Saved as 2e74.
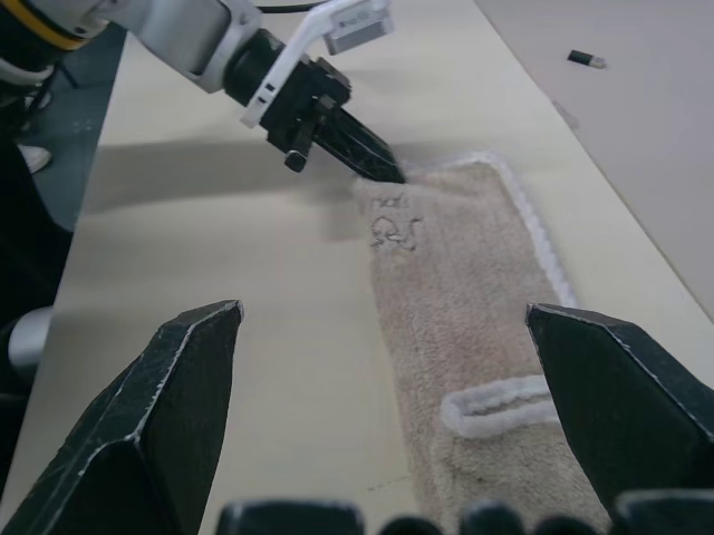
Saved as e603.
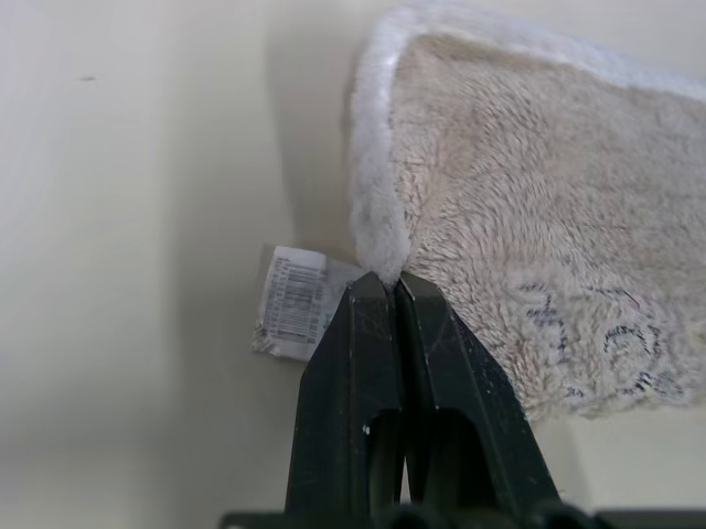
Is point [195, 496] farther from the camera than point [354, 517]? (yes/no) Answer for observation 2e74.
Yes.
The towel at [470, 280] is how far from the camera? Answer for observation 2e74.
~10.2 inches.
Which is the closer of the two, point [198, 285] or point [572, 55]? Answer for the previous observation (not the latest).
Point [198, 285].
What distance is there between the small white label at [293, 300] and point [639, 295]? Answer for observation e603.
~3.5 inches.
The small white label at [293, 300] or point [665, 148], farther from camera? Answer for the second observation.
Point [665, 148].
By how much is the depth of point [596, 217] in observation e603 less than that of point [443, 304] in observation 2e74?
5.2 inches.
